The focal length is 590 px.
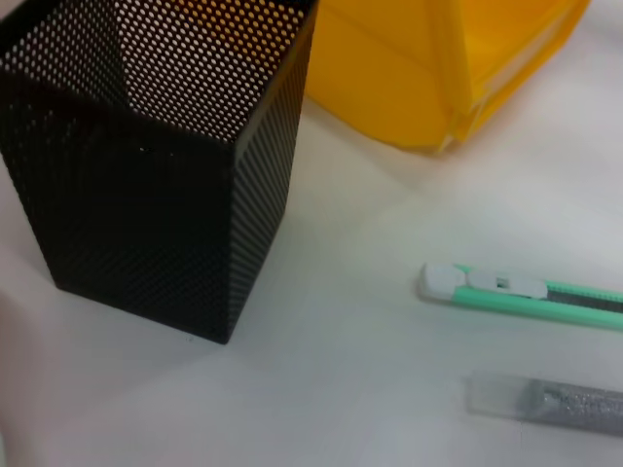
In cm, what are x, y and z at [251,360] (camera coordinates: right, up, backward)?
(-2.0, -4.7, -22.4)

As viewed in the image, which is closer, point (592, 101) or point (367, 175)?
point (367, 175)

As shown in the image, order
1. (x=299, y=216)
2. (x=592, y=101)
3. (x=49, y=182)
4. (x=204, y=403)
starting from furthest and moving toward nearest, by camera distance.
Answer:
(x=592, y=101) > (x=299, y=216) > (x=204, y=403) > (x=49, y=182)

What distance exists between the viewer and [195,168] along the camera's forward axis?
0.150 m

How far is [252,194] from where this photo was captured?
0.179 m

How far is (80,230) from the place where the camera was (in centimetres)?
19.0

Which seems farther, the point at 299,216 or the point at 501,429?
the point at 299,216

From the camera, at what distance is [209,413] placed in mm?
211

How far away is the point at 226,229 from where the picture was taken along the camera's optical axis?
0.547 ft

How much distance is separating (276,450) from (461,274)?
102mm

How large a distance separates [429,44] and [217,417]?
162 mm

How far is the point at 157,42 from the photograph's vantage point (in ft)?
0.696

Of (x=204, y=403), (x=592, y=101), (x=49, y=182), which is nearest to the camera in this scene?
(x=49, y=182)

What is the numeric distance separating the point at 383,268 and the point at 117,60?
133 millimetres

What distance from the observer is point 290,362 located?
0.226 meters

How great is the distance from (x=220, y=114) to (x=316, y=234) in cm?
6.8

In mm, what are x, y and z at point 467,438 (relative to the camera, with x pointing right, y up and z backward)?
(59, -74, -217)

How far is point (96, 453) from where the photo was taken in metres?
0.200

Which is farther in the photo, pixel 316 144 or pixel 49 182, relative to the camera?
pixel 316 144

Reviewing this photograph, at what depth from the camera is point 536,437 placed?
22.1cm

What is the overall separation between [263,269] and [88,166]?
10.0 cm

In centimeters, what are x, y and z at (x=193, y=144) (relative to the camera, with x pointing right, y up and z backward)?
(-2.7, 2.2, -14.3)

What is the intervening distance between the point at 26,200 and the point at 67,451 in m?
0.084
